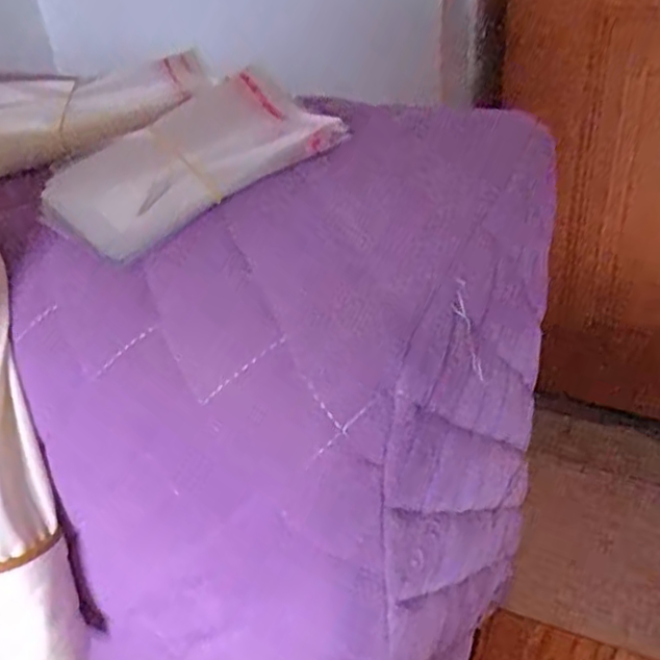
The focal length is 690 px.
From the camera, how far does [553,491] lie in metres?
1.179

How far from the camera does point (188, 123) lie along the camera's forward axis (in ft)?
0.918

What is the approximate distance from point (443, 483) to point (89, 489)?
0.122m

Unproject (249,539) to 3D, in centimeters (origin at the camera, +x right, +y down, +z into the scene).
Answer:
(-2.4, 6.2, 20.2)

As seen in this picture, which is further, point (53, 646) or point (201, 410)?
point (53, 646)

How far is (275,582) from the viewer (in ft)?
0.670

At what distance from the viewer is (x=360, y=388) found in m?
0.181

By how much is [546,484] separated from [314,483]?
111.9cm

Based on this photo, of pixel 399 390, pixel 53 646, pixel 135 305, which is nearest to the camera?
pixel 399 390

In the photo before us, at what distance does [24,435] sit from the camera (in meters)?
0.239

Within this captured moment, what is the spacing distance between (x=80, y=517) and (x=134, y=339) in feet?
0.257

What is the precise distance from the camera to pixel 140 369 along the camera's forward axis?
8.25 inches

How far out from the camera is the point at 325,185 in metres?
0.235

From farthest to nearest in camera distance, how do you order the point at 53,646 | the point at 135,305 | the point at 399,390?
1. the point at 53,646
2. the point at 135,305
3. the point at 399,390

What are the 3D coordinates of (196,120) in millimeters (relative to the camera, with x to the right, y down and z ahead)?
(-55, -86, 280)

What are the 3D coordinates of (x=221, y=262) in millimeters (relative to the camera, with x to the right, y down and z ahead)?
(-36, -22, 225)

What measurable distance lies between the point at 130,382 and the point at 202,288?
0.121ft

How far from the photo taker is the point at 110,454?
0.223 m

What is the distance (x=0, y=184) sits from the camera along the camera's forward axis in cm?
26.9

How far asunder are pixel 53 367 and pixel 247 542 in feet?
0.288

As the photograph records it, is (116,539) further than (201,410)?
Yes

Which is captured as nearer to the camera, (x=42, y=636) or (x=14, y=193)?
(x=42, y=636)

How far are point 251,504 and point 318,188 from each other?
0.107 meters
